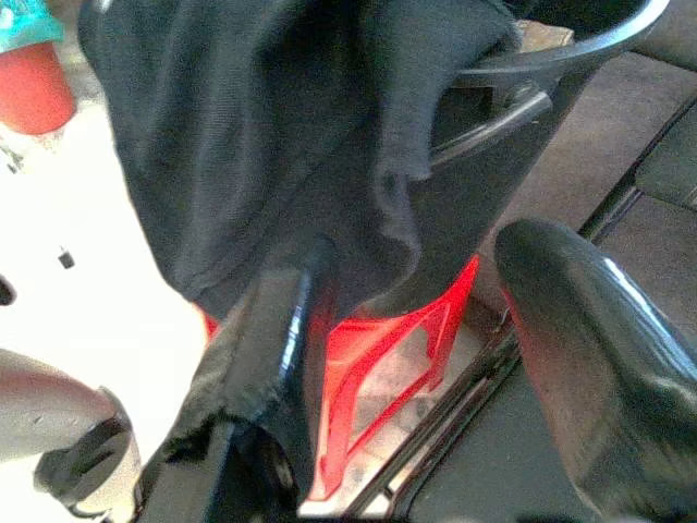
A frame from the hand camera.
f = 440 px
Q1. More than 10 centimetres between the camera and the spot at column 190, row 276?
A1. yep

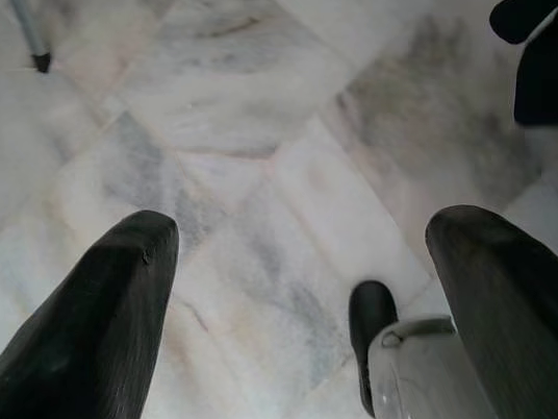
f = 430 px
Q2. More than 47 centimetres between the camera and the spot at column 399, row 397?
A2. nope

